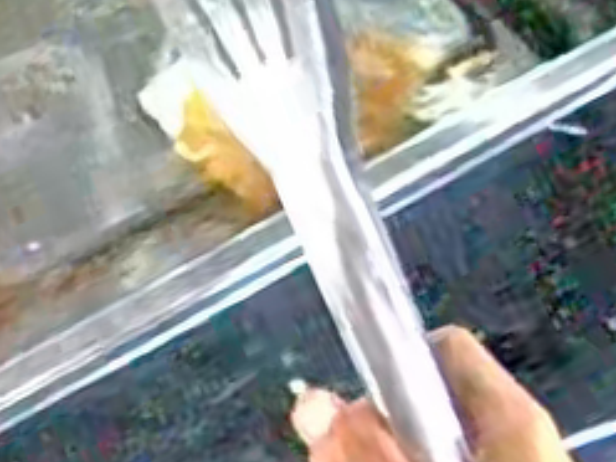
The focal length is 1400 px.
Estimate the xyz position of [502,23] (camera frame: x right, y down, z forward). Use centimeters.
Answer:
(8.6, -9.2, 64.3)

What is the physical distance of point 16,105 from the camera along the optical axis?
60.1 centimetres

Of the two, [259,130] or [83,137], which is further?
[83,137]

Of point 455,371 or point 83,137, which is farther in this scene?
point 83,137

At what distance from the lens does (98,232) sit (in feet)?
1.934

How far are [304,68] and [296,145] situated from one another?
2.3 cm

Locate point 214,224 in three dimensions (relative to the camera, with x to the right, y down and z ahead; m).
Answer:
(-0.039, -0.003, 0.581)

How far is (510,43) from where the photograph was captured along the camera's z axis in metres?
0.643

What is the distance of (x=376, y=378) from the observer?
44.0cm

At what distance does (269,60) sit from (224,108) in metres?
0.021

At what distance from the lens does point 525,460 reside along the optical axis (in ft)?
1.426

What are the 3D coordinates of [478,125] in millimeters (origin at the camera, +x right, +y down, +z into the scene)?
(76, -48, 654)

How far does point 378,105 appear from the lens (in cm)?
62.5

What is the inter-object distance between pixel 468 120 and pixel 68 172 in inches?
7.35

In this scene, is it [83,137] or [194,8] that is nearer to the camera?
[194,8]

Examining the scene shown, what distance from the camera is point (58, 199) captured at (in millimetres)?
594

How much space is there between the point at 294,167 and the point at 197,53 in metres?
0.045

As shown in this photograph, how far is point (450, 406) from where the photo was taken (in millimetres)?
441

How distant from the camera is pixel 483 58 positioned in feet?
2.126

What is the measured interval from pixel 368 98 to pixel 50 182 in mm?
144

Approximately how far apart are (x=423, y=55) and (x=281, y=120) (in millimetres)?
207
